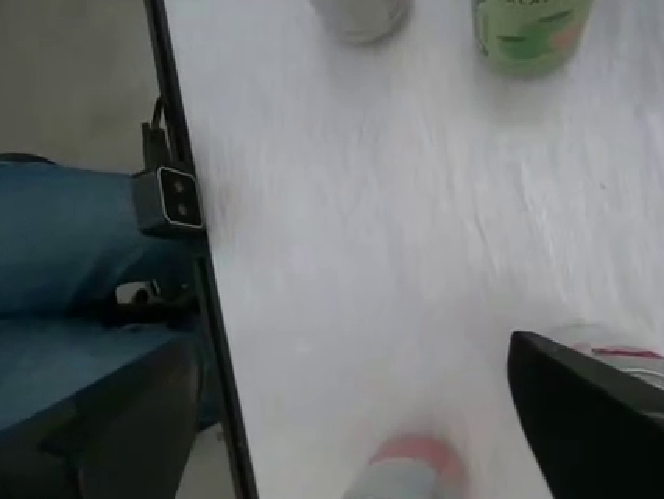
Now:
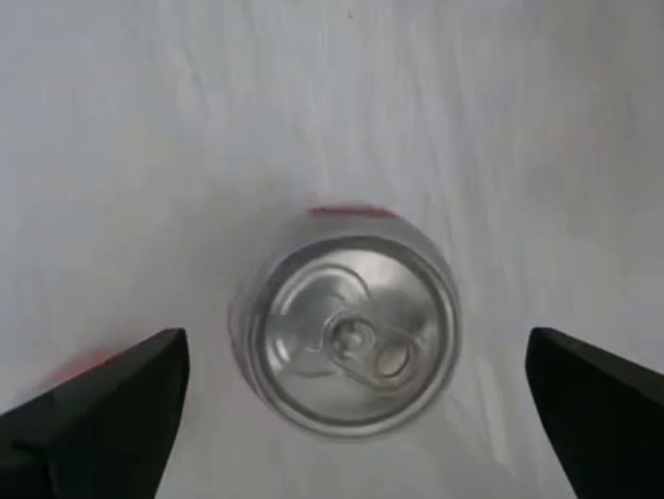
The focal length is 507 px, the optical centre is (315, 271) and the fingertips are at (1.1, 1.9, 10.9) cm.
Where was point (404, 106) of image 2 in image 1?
[656, 249]
